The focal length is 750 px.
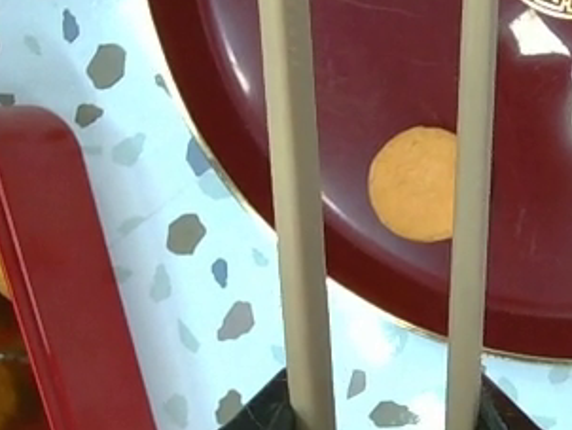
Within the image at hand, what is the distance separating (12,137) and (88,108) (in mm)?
38

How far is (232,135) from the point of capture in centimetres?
28.1

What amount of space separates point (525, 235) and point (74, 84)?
18.5cm

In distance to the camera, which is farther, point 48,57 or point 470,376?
point 48,57

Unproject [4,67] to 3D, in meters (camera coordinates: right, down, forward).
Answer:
(-0.110, -0.058, 0.322)

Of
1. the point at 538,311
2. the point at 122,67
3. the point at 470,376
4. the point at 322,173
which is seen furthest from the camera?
the point at 122,67

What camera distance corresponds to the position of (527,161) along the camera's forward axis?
0.260m

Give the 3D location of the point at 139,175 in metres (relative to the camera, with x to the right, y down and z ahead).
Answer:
(-0.057, -0.015, 0.311)

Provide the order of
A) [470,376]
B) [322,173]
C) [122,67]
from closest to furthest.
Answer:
1. [470,376]
2. [322,173]
3. [122,67]

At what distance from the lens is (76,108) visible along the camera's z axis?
1.034 feet

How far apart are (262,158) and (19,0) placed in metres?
0.116

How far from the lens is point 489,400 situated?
4.70 inches

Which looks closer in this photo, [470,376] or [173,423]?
[470,376]

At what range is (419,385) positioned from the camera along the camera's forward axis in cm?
28.8

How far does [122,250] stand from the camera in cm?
31.8

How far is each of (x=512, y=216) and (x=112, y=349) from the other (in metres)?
0.166

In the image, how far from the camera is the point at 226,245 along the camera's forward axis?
30.4 cm

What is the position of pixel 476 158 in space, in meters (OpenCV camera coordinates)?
(0.030, -0.009, 0.114)

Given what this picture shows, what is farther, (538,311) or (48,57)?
(48,57)

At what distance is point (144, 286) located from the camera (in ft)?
1.042

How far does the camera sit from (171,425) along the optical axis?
324 millimetres

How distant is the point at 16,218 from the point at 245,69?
9.7 centimetres

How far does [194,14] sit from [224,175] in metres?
0.061
